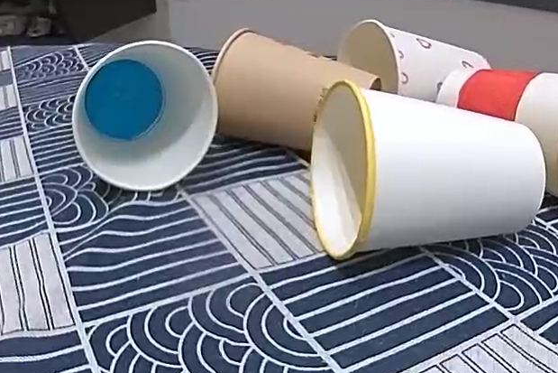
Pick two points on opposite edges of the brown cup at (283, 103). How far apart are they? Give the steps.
Real size ≈ 5.6 cm
Opposite edges: (270, 143), (301, 50)
Size in the image = sqrt((301 - 270)^2 + (143 - 50)^2) = 98 px
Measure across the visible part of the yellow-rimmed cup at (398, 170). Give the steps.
Real size ≈ 10.9 cm
Opposite edges: (310, 170), (544, 170)
Size in the image = 544 - 310 = 234 px
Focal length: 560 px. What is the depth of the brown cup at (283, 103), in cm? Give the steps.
Distance from the camera = focal length * real size / size in the image = 560 * 5.6 / 98 = 32.0 cm
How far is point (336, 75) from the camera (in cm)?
29.8
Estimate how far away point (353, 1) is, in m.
1.01
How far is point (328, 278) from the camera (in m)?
0.23
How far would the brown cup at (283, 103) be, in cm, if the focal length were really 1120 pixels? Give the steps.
Distance from the camera = focal length * real size / size in the image = 1120 * 5.6 / 98 = 64.0 cm
